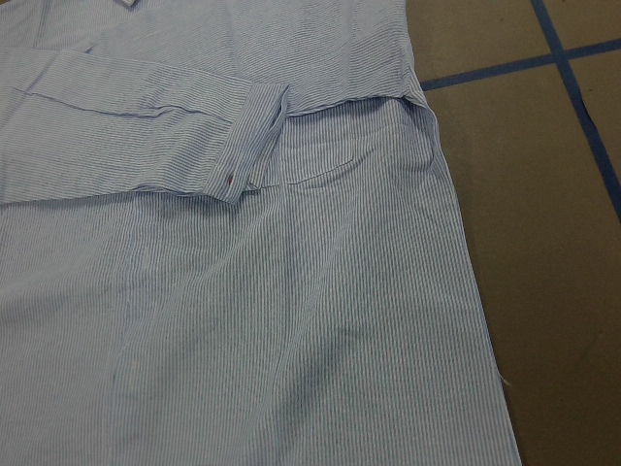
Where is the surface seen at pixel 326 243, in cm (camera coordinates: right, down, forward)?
(1.2, 0.9, 35.1)

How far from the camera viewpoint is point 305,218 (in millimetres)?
360

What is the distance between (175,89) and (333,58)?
153 mm

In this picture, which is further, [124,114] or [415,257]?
[124,114]

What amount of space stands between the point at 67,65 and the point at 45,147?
0.101 metres

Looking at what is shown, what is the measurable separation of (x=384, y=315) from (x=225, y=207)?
0.525ft

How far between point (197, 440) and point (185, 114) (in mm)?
275

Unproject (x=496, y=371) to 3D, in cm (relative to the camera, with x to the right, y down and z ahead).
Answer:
(12.2, 9.3, 29.7)

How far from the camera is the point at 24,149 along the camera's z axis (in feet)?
1.426

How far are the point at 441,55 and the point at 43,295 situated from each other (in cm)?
40.0

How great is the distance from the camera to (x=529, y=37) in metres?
0.383

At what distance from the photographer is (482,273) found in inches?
12.71

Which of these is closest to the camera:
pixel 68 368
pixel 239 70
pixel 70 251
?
pixel 68 368

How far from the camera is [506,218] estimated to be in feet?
1.093

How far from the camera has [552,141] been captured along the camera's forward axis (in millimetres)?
347

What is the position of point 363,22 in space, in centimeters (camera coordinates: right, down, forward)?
(4.6, -18.8, 40.3)

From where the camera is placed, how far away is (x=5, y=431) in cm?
34.5

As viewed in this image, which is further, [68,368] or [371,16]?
[371,16]

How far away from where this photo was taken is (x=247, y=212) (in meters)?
0.374

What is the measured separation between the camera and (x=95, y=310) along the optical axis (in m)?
0.366

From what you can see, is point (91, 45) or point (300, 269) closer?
point (300, 269)

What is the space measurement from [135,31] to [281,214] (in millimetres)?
276

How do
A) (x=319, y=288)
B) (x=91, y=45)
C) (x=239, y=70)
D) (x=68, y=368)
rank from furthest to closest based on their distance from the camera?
(x=91, y=45) > (x=239, y=70) > (x=68, y=368) > (x=319, y=288)
